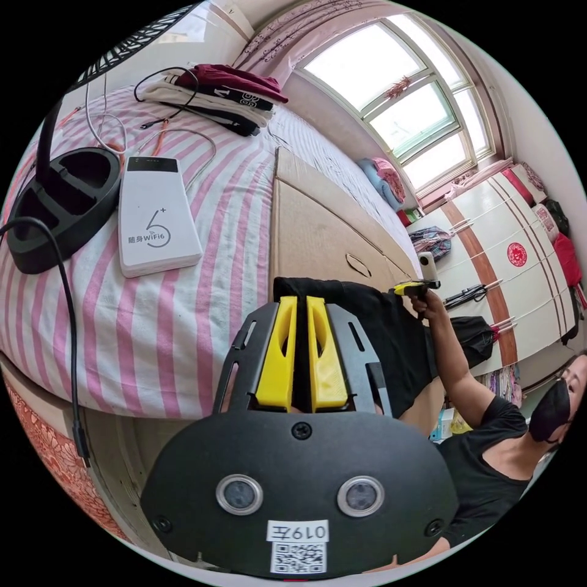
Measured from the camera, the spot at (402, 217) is 377cm away.
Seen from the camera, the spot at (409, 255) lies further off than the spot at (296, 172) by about 134cm.
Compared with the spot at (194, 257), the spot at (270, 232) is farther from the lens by 17cm.
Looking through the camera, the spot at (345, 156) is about 219cm away.
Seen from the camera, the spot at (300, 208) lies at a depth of 53cm.
